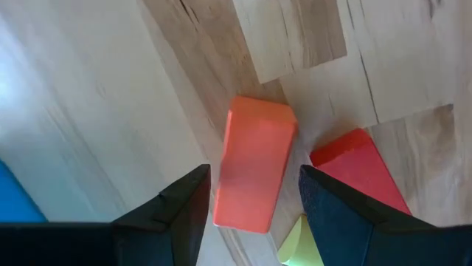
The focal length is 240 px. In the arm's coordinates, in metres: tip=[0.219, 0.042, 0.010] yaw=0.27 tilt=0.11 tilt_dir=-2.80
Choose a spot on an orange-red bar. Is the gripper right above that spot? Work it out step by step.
Orange-red bar: at (254, 174)
Spot straight below the gripper: (259, 176)
Offset right in the image ≈ -0.003 m
Offset up in the image ≈ 0.003 m
Image right, in the arm's axes = (cos(yaw), sin(yaw)) = (cos(0.27), sin(0.27)) = (0.964, 0.267)
Image up, in the arm's axes = (-sin(yaw), cos(yaw)) = (-0.267, 0.964)
Move = offset right × image right + offset up × image up = -0.003 × (0.964, 0.267) + 0.003 × (-0.267, 0.964) = (-0.004, 0.002) m
New position = tip + move = (0.219, 0.042) + (-0.004, 0.002) = (0.215, 0.044) m
Length of the move = √((-0.004)² + 0.002²) = 0.004 m
Lined up (within 0.02 m)? 0.004 < 0.02, so yes
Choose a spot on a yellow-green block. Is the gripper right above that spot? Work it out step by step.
Yellow-green block: at (302, 244)
Spot straight below the gripper: (259, 176)
Offset right in the image ≈ 0.026 m
Offset up in the image ≈ -0.055 m
Image right, in the arm's axes = (cos(yaw), sin(yaw)) = (cos(0.27), sin(0.27)) = (0.964, 0.267)
Image up, in the arm's axes = (-sin(yaw), cos(yaw)) = (-0.267, 0.964)
Move = offset right × image right + offset up × image up = 0.026 × (0.964, 0.267) + (-0.055) × (-0.267, 0.964) = (0.040, -0.046) m
New position = tip + move = (0.219, 0.042) + (0.040, -0.046) = (0.259, -0.004) m
Length of the move = √(0.040² + (-0.046)²) = 0.061 m
Lined up (within 0.02 m)? 0.061 ≥ 0.02, so no
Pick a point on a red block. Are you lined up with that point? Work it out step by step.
Red block: at (360, 171)
Spot straight below the gripper: (259, 176)
Offset right in the image ≈ 0.050 m
Offset up in the image ≈ -0.003 m
Image right, in the arm's axes = (cos(yaw), sin(yaw)) = (cos(0.27), sin(0.27)) = (0.964, 0.267)
Image up, in the arm's axes = (-sin(yaw), cos(yaw)) = (-0.267, 0.964)
Move = offset right × image right + offset up × image up = 0.050 × (0.964, 0.267) + (-0.003) × (-0.267, 0.964) = (0.049, 0.010) m
New position = tip + move = (0.219, 0.042) + (0.049, 0.010) = (0.268, 0.052) m
Length of the move = √(0.049² + 0.010²) = 0.050 m
Lined up (within 0.02 m)? 0.050 ≥ 0.02, so no
